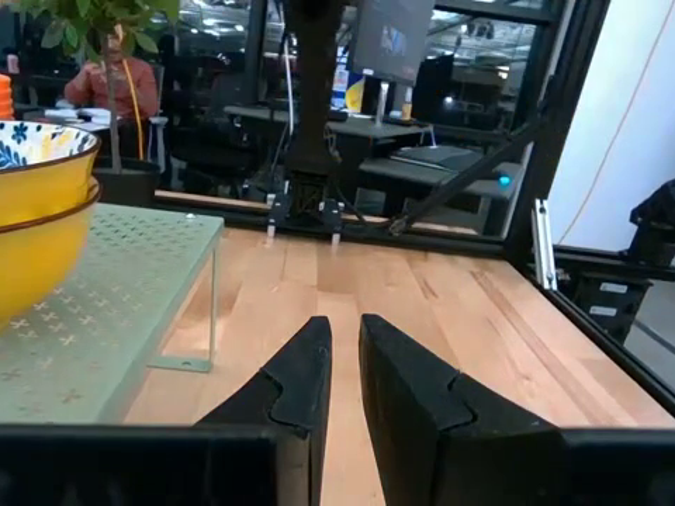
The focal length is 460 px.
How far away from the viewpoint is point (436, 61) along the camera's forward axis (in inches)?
129.99

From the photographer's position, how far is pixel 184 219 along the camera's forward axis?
1.069 ft

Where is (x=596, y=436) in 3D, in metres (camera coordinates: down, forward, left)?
(0.014, 0.036, -0.020)

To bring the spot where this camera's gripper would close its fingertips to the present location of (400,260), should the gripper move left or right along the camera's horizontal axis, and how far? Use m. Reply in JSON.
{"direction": "right", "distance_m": 0.095}

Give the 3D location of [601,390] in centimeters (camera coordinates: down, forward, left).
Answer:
(13.9, 47.6, -26.6)

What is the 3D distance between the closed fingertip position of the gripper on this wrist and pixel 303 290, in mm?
465

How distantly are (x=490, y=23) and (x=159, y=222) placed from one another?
3.480 meters

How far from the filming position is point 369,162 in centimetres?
109.7

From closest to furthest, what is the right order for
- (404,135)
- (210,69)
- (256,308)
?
(256,308) < (404,135) < (210,69)

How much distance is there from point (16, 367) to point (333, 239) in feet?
2.046

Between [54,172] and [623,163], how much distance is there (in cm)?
351.2

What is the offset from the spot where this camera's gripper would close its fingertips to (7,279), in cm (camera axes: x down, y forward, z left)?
(-1.2, 3.1, 11.1)

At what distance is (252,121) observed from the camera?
1329 mm

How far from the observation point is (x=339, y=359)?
0.442m

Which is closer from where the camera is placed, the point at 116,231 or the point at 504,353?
the point at 116,231

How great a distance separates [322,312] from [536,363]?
0.237 metres

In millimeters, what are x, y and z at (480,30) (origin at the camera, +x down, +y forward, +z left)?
(-1540, 3219, -980)

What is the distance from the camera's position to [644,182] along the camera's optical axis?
3091 millimetres

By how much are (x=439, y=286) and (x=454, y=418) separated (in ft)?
1.993

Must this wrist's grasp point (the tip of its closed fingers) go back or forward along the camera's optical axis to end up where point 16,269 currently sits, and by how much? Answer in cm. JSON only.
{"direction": "forward", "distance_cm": 3.2}

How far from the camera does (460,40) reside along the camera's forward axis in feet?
10.675

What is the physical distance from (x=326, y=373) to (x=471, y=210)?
983mm

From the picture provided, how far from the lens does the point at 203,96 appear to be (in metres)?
2.975

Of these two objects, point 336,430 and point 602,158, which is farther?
point 602,158

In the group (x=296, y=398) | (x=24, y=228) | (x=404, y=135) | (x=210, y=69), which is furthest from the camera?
(x=210, y=69)

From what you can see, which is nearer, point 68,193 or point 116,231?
point 68,193

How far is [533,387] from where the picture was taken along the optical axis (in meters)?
0.456
